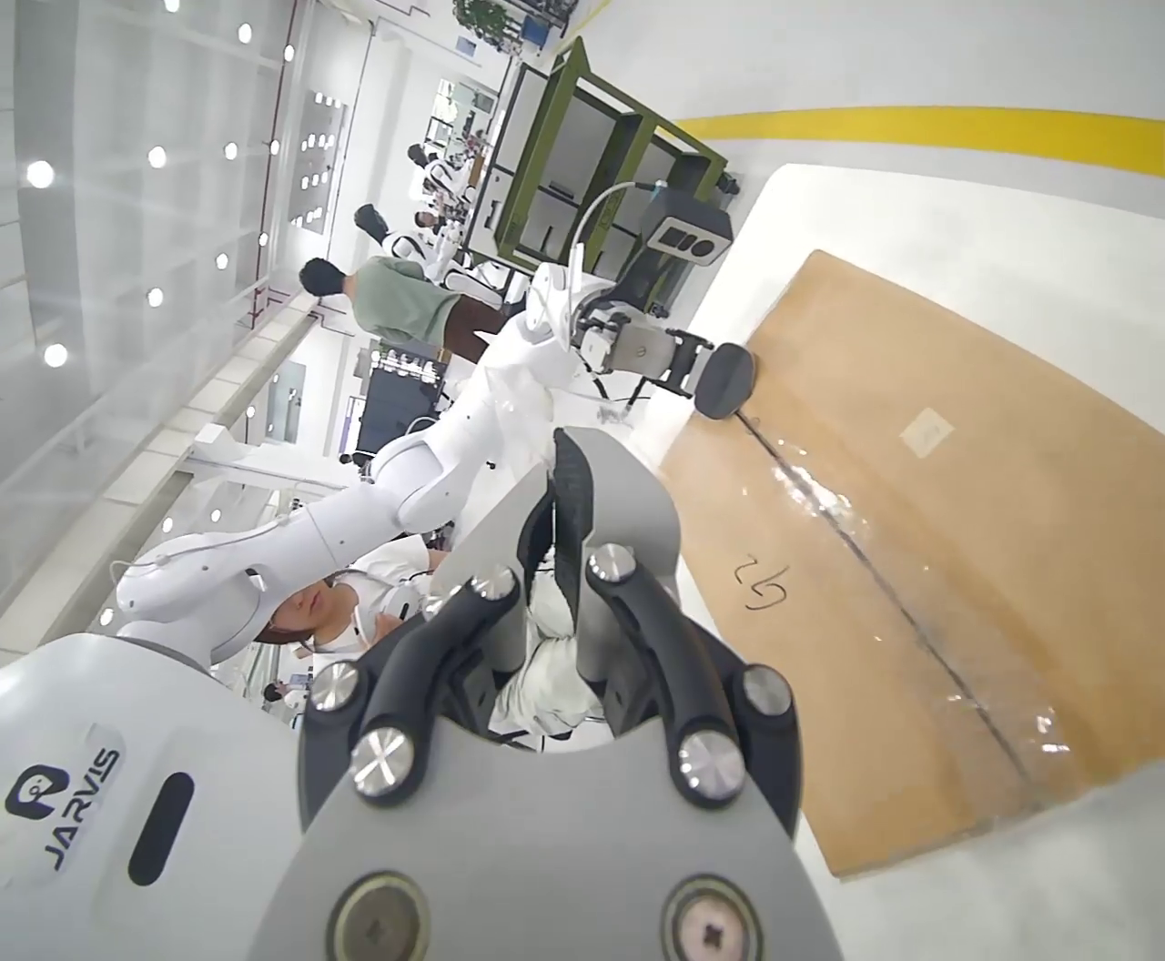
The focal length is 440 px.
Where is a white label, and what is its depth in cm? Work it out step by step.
Pixel: (928, 429)
Edges: (910, 448), (941, 417)
Span in the image = sqrt((941 - 910)^2 + (448 - 417)^2) = 44 px
Real span ≈ 2.0 cm
Distance from the camera = focal length * real span / span in the image = 440 * 2.0 / 44 = 20.0 cm
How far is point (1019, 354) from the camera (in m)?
0.175
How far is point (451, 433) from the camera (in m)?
0.543
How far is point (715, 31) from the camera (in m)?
1.974
